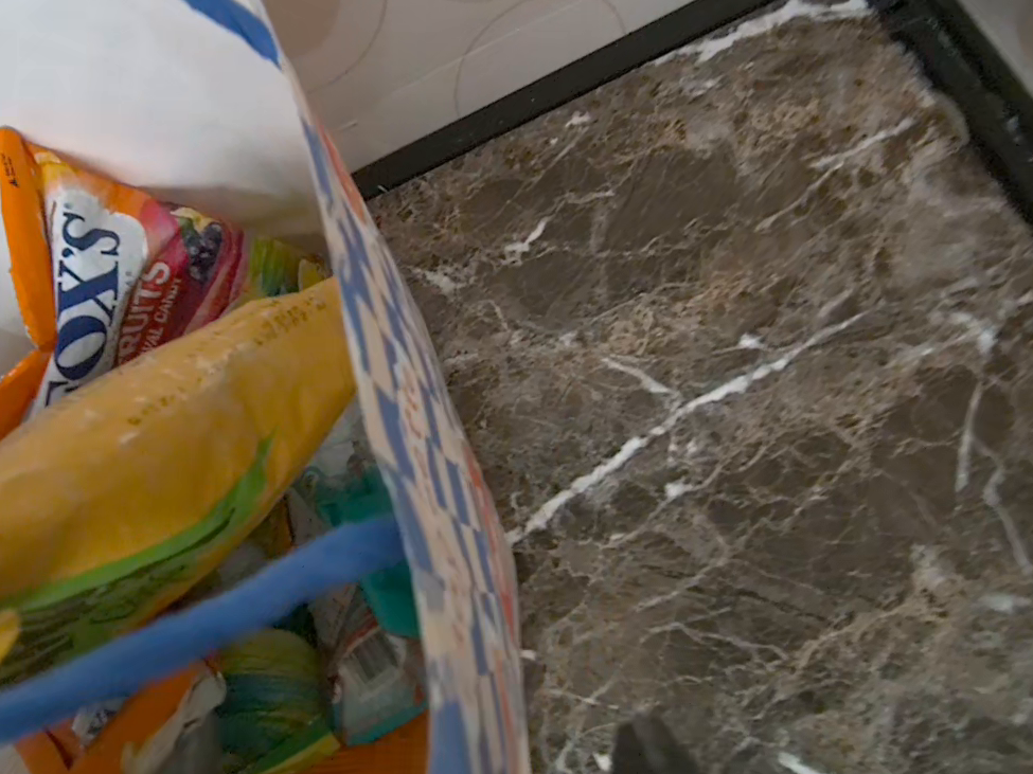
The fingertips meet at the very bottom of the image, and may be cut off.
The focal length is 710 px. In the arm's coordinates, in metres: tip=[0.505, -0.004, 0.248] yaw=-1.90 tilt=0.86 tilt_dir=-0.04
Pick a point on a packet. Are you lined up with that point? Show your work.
Packet: pixel (125, 271)
Spot straight below the gripper: (596, 681)
Gap right in the image ≈ -0.134 m
Gap up in the image ≈ 0.123 m
Image right, in the arm's axes = (cos(yaw), sin(yaw)) = (cos(-1.90), sin(-1.90)) = (-0.323, -0.946)
Image up, in the arm's axes = (-sin(yaw), cos(yaw)) = (0.946, -0.323)
Move = gap right × image right + gap up × image up = -0.134 × (-0.323, -0.946) + 0.123 × (0.946, -0.323) = (0.160, 0.087) m
New position = tip + move = (0.505, -0.004) + (0.160, 0.087) = (0.665, 0.083) m
Length of the move = √(0.160² + 0.087²) = 0.182 m
Lined up (within 0.02 m)? 0.182 ≥ 0.02, so no
